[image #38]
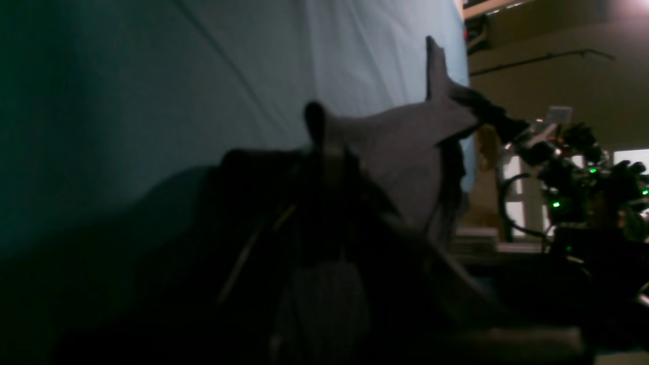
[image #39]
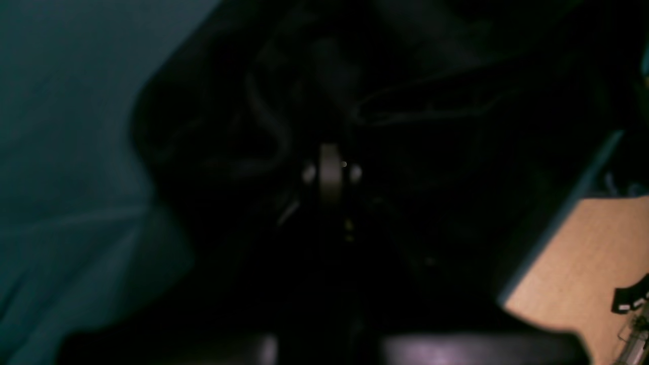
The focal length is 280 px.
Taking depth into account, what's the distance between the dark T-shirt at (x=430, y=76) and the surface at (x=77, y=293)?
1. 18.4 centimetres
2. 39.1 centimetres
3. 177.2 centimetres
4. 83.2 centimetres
1
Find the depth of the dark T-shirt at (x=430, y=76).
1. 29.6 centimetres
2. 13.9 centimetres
2
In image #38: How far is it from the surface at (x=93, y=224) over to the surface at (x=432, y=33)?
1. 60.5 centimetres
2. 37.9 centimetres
1
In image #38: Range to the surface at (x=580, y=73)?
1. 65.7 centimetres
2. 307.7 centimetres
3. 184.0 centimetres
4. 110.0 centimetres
3
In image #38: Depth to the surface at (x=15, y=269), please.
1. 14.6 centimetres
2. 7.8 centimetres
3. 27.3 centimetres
2
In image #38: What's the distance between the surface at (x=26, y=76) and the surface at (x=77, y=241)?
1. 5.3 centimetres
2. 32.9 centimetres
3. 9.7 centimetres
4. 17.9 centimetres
1
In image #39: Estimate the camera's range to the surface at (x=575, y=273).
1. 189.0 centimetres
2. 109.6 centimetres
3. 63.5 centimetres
2
